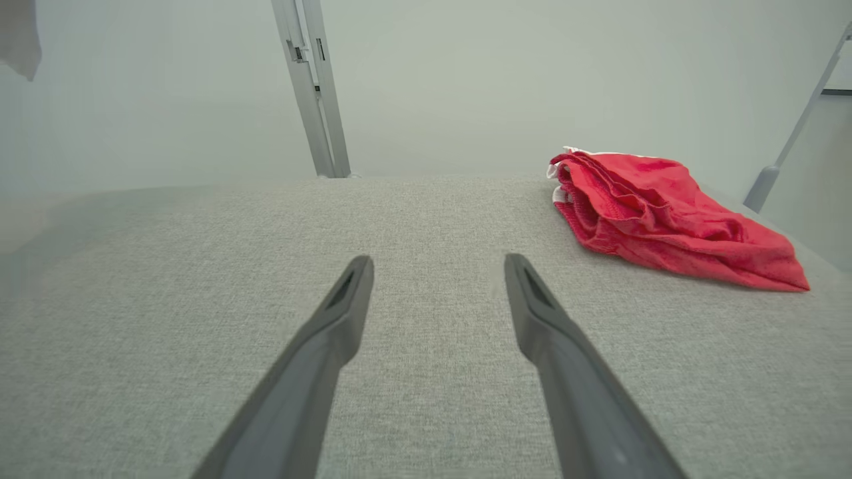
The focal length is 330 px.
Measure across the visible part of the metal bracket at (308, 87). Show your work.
Real size ~ 7.9 cm
Edges: (294, 91), (333, 83)
Size in pixels = sqrt((333 - 294)**2 + (91 - 83)**2) = 40 px
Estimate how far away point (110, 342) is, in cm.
20.5
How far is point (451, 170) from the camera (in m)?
0.718
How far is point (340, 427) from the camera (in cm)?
16.1
